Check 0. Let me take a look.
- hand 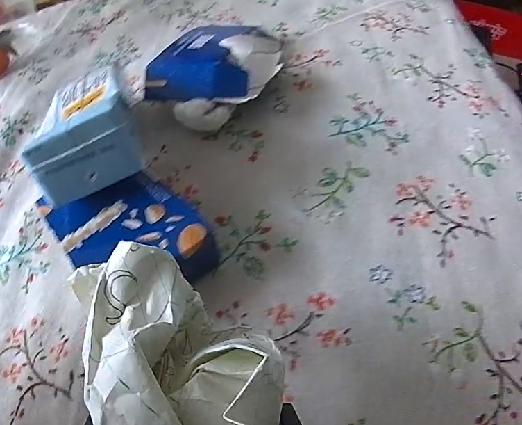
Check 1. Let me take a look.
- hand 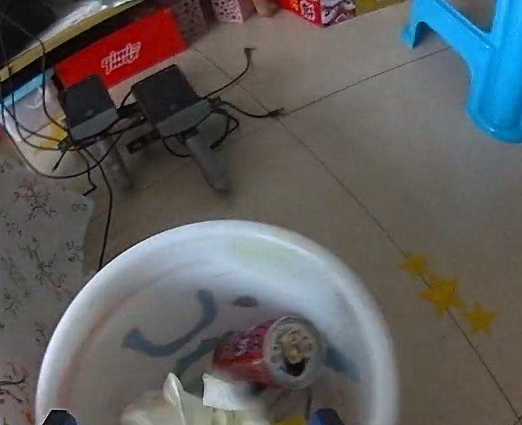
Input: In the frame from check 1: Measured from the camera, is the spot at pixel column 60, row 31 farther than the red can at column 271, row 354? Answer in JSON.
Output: {"result": true}
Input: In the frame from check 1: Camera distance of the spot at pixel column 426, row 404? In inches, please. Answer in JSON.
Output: {"result_in": 17.3}
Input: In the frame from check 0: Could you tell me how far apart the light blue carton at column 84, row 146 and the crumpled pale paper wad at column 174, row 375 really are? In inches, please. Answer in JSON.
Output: {"result_in": 4.6}
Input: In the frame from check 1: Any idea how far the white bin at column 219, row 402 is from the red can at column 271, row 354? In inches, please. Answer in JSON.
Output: {"result_in": 1.8}
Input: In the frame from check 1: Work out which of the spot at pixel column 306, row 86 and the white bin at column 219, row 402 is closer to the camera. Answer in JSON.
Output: {"result": "white bin at column 219, row 402"}
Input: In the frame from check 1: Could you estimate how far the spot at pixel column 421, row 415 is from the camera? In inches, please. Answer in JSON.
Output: {"result_in": 17.1}
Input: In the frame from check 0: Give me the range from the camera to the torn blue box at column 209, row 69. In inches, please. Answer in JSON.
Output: {"result_in": 9.7}
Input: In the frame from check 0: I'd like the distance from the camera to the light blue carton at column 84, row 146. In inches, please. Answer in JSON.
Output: {"result_in": 6.9}
